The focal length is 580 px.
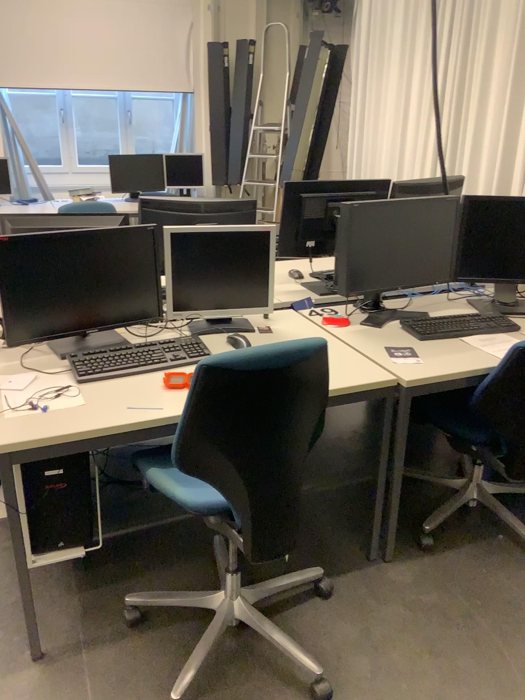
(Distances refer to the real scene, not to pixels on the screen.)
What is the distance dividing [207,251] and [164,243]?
0.17 m

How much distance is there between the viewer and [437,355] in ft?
6.76

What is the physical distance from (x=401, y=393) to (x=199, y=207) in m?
1.41

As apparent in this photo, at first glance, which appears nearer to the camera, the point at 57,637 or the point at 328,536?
the point at 57,637

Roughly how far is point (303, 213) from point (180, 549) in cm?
161

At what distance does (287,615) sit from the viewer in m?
1.88

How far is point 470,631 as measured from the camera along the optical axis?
1.84m

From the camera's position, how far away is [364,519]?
2.35 metres

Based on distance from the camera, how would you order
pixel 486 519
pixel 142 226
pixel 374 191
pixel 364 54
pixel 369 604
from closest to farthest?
pixel 369 604 → pixel 142 226 → pixel 486 519 → pixel 374 191 → pixel 364 54

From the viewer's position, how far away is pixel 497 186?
10.5ft

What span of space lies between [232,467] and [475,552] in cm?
129

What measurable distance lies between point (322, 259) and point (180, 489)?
5.73ft

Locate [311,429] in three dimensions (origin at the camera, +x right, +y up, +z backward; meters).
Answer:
(0.13, -0.22, -1.49)

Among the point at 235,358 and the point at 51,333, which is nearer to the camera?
the point at 235,358

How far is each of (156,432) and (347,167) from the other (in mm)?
3596

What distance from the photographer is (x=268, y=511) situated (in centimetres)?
143

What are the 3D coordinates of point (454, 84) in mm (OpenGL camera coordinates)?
(1133, 1516, -3428)

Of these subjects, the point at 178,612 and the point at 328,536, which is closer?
the point at 178,612

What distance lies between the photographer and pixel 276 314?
247 centimetres

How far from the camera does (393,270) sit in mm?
2383

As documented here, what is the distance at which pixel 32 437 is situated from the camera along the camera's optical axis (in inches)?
59.0

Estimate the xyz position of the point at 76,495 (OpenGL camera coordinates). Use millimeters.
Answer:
(-592, -489, -1864)

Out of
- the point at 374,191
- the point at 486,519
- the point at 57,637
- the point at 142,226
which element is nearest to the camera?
the point at 57,637
